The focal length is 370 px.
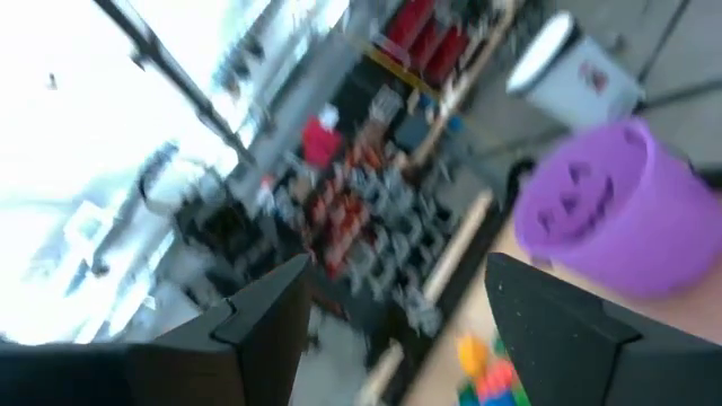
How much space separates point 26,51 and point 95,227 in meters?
1.93

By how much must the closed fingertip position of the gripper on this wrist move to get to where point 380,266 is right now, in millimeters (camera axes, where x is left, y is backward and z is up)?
(-108, -2285, -382)

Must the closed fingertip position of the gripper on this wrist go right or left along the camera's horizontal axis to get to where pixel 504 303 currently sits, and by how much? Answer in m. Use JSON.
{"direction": "right", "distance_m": 0.025}

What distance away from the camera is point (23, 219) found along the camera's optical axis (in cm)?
307.8

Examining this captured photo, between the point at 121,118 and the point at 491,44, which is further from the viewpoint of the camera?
the point at 121,118

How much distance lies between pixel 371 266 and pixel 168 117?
2.75 m

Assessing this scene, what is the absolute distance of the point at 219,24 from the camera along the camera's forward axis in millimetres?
3828

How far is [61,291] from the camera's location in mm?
3774

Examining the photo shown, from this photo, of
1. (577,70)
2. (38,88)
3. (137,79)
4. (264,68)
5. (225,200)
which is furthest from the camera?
(264,68)

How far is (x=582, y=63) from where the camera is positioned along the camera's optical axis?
1849 mm

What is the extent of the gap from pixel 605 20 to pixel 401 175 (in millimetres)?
2180

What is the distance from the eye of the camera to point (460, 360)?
571mm

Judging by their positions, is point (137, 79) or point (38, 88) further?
point (137, 79)

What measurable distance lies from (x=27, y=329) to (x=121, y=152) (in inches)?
79.63

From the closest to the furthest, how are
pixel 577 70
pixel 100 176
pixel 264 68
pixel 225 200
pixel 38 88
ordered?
pixel 225 200
pixel 577 70
pixel 38 88
pixel 100 176
pixel 264 68

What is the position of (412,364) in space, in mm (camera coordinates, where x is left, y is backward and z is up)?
(-99, -721, -317)

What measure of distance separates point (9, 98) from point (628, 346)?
3.55m

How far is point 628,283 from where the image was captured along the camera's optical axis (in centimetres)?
36.4

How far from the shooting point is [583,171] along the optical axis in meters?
0.46

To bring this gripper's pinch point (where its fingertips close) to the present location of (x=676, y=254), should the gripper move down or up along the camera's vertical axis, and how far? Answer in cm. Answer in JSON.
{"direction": "down", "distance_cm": 2.7}

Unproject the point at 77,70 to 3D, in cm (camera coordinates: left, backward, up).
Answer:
(218.6, -275.2, 103.7)

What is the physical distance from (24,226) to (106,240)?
835 millimetres

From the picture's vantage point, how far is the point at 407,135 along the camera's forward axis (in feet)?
7.79

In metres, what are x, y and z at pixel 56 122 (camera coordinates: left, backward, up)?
(2.434, -2.860, 0.665)

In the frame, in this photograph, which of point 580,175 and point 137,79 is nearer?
point 580,175

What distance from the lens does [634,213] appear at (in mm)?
316

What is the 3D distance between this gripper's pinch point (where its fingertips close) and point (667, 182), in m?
0.34
